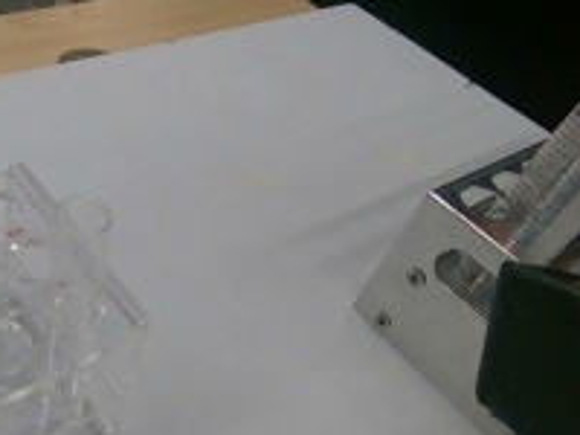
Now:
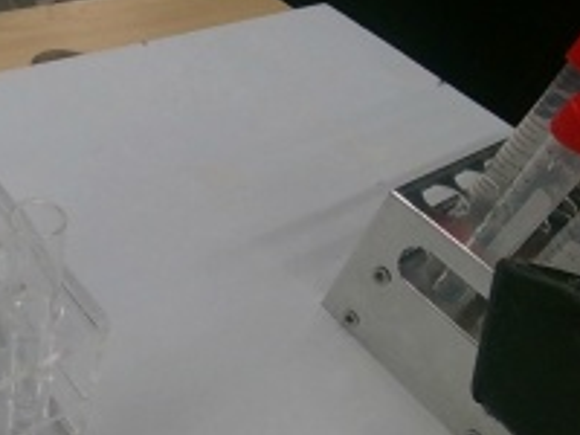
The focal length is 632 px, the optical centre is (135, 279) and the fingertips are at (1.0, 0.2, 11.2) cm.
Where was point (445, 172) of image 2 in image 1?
[482, 174]
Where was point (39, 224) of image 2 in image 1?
[81, 222]
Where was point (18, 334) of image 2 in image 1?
[58, 332]
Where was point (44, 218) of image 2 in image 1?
[87, 216]
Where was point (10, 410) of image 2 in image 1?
[44, 408]
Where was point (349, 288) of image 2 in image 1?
[382, 290]
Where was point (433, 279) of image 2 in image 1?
[469, 282]
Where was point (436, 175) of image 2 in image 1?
[473, 176]
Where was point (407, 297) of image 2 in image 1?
[443, 299]
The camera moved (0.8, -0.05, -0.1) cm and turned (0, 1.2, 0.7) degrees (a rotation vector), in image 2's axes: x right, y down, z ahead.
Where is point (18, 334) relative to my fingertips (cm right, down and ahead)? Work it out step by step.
In image 1: (58, 332)
Lens distortion: small
Without the rotation = (58, 332) rotated by (0, -1.2, -0.7) degrees = (45, 333)
Parallax in x = 45 - 18 = 27 px
Pixels from centre = 45 - 135 = -90 px
Depth = (focal length * move right - pixels from centre * move ahead) / parallax = (632 * 0.8 - (-90) * (-0.1)) / 27 = (505.6 - 9) / 27 = 496.6 / 27 = 18.4 cm
Right of the camera = (x - centre x) * depth / focal length = (18 - 135) * 18.4 / 632 = -3.4 cm
Down from the camera = (y - centre y) * depth / focal length = (334 - 279) * 18.4 / 632 = 1.6 cm
From the fingertips = (right, down, depth) - fingertips = (-3.4, 1.6, 18.4) - (1.0, 0.2, 11.2) = (-4.4, 1.4, 7.2) cm
Between the fingers? no
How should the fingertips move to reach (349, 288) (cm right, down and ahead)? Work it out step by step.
In image 1: (382, 290)
Lens distortion: small
Without the rotation = (382, 290) rotated by (0, -1.2, -0.7) degrees = (367, 287)
Parallax in x = 367 - 349 = 18 px
Pixels from centre = 367 - 135 = 232 px
Depth = (focal length * move right - pixels from centre * move ahead) / parallax = (632 * 0.8 - 232 * (-0.1)) / 18 = (505.6 - (-23.2)) / 18 = 528.8 / 18 = 29.4 cm
Right of the camera = (x - centre x) * depth / focal length = (349 - 135) * 29.4 / 632 = 10.0 cm
Down from the camera = (y - centre y) * depth / focal length = (288 - 279) * 29.4 / 632 = 0.4 cm
From the fingertips = (right, down, depth) - fingertips = (10.0, 0.4, 29.4) - (1.0, 0.2, 11.2) = (9.0, 0.2, 18.2) cm
Between the fingers? no
